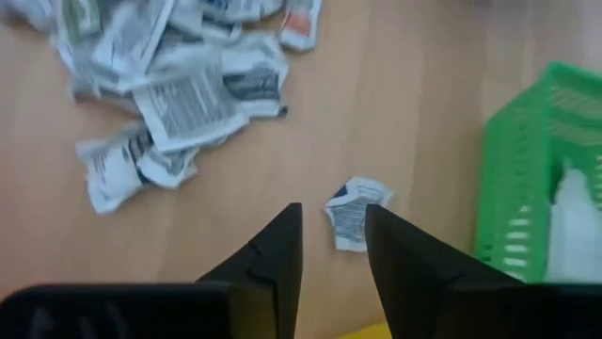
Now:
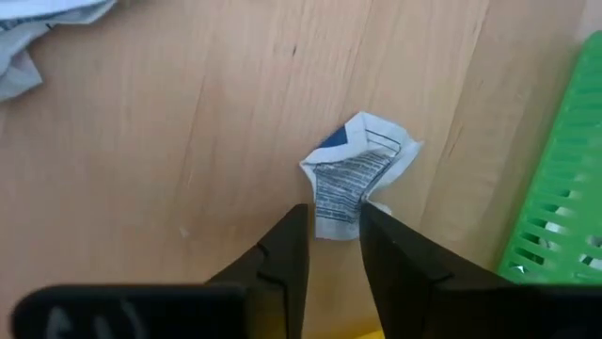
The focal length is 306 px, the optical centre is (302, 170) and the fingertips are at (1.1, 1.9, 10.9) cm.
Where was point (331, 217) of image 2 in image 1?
[345, 237]
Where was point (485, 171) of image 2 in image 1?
[444, 208]
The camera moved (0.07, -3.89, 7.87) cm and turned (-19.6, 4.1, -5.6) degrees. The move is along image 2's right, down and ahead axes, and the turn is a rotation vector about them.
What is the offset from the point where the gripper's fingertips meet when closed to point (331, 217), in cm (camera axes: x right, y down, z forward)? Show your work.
Match in image 1: (345, 237)
Lens distortion: small
With the camera's turn undone = (345, 237) rotated by (19.6, -4.1, 5.6) degrees = (321, 134)
Shift in y = 134 − 217 = -83 px
Pixels from centre = 134 − 170 = -36 px
Depth = (focal length × move down − pixels from centre × move ahead) ÷ shift = (306 × (-3.89) − (-36) × 7.87) ÷ (-83) = (-1190.34 − (-283.32)) ÷ (-83) = -907.02 ÷ (-83) = 10.9 cm
Right of the camera = (x − centre x) × depth ÷ focal length = (331 − 302) × 10.9 ÷ 306 = 1.0 cm
Down from the camera = (y − centre y) × depth ÷ focal length = (217 − 170) × 10.9 ÷ 306 = 1.7 cm
Offset = (right, down, depth) − fingertips = (1.0, 1.7, 10.9) − (1.1, 1.9, 10.9) = (-0.1, -0.2, 0.0) cm
Is that point where the fingertips would close? yes
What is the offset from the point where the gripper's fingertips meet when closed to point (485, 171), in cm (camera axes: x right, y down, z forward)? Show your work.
Match in image 1: (444, 208)
Lens distortion: small
With the camera's turn undone = (444, 208) rotated by (19.6, -4.1, 5.6) degrees = (420, 115)
Shift in x = 420 − 485 = -65 px
Pixels from centre = 420 − 302 = 118 px
Depth = (focal length × move right − pixels from centre × move ahead) ÷ shift = (306 × 0.07 − 118 × 7.87) ÷ (-65) = (21.42 − 928.66) ÷ (-65) = -907.24 ÷ (-65) = 14.0 cm
Right of the camera = (x − centre x) × depth ÷ focal length = (485 − 302) × 14.0 ÷ 306 = 8.4 cm
Down from the camera = (y − centre y) × depth ÷ focal length = (171 − 170) × 14.0 ÷ 306 = 0.0 cm
Offset = (right, down, depth) − fingertips = (8.4, 0.0, 14.0) − (1.1, 1.9, 10.9) = (7.3, -1.9, 3.1) cm
Is that point where the fingertips would close? no
